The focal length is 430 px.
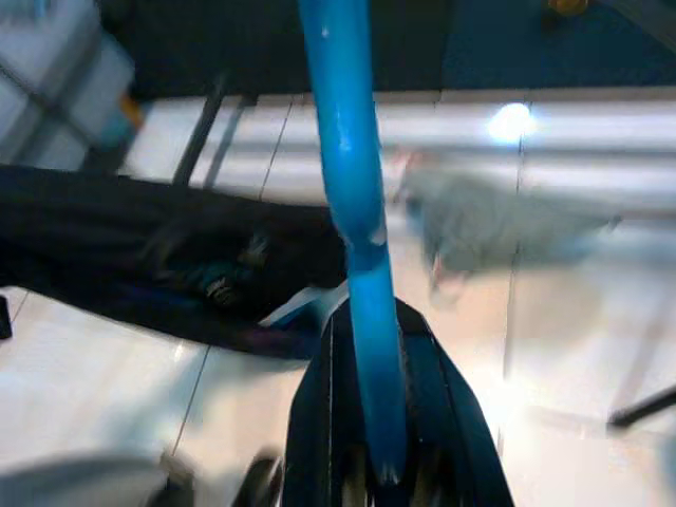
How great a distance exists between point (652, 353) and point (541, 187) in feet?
1.109

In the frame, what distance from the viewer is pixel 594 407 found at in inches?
26.66

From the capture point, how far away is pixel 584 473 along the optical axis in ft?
2.106

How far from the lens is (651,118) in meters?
0.818

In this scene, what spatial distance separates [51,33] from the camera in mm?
871

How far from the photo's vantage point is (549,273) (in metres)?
0.785

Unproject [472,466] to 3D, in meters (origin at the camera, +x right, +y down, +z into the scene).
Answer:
(0.020, 0.032, 0.064)

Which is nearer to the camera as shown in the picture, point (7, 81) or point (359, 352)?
point (359, 352)

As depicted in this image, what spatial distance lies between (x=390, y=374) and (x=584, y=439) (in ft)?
2.469

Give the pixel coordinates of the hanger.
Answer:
(355, 190)

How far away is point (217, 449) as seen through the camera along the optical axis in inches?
31.93

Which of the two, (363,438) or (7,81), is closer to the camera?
(363,438)

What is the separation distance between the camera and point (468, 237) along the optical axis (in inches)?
28.08

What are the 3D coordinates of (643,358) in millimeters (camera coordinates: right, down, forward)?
(495, 178, 694)

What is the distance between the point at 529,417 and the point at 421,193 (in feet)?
1.332

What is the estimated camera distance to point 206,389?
87.0cm
